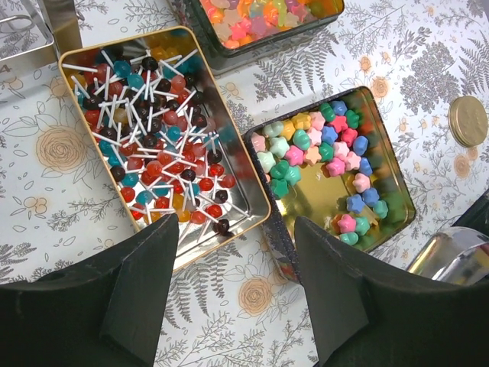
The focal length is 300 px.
The lateral offset of the gold tin seen at (247, 195) from the gripper fingertips is 1.0 cm right.
Along where the gripper points, the separation between its tips and the gold tin seen at (247, 195) is 11.2 cm.
